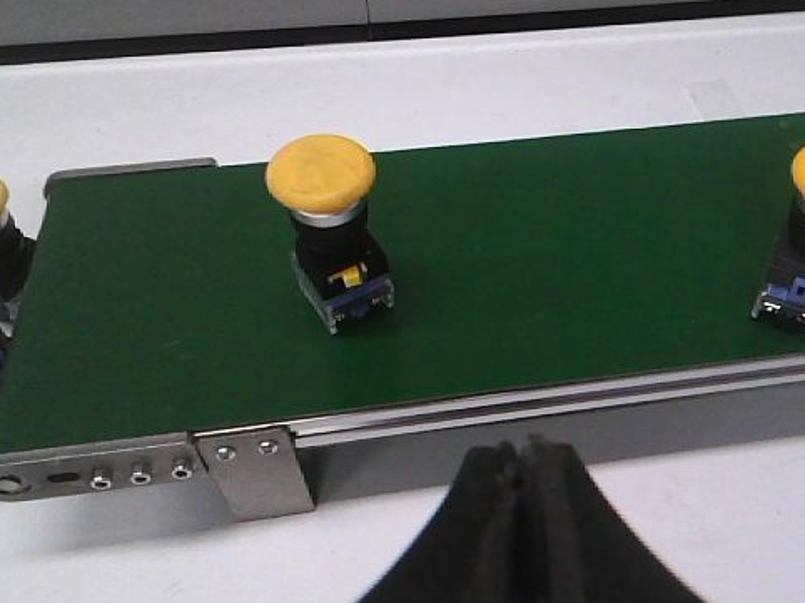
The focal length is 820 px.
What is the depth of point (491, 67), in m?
0.57
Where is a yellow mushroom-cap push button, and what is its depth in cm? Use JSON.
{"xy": [323, 174], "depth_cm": 28.9}
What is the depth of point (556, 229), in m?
0.38
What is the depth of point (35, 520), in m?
0.36
